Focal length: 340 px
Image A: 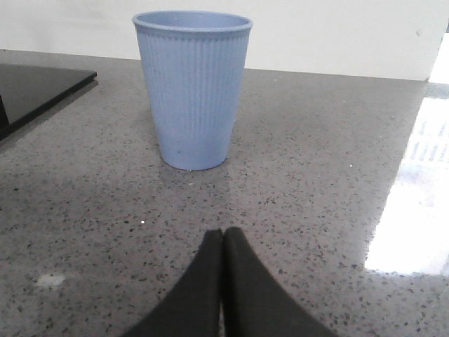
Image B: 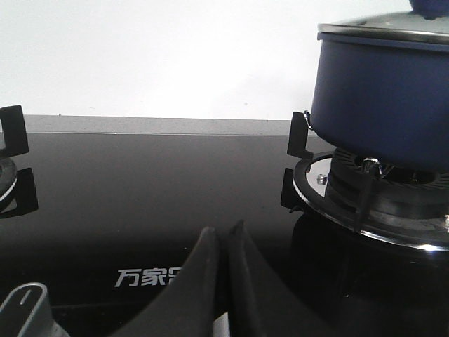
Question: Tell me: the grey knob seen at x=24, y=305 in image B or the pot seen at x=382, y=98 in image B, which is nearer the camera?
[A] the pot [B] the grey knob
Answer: [B] the grey knob

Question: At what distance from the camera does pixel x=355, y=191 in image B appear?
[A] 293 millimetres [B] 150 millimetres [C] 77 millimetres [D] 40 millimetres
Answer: [A] 293 millimetres

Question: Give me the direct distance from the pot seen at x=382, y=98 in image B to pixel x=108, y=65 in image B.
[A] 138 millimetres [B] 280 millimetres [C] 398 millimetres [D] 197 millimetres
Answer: [C] 398 millimetres

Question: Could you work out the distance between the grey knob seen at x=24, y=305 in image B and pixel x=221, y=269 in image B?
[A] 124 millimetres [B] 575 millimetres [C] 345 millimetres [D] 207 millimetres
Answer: [A] 124 millimetres

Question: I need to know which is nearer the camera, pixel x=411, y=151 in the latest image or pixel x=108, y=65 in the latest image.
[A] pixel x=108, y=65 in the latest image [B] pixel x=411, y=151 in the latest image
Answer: [B] pixel x=411, y=151 in the latest image

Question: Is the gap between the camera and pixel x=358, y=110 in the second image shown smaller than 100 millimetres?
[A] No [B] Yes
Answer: [A] No

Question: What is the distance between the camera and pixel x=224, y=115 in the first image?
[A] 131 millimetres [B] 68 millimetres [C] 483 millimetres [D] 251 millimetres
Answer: [D] 251 millimetres

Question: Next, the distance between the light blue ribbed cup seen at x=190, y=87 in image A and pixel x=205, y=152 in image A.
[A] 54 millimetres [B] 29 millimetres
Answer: [A] 54 millimetres

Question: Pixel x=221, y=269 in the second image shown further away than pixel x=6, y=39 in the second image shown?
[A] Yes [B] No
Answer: [B] No

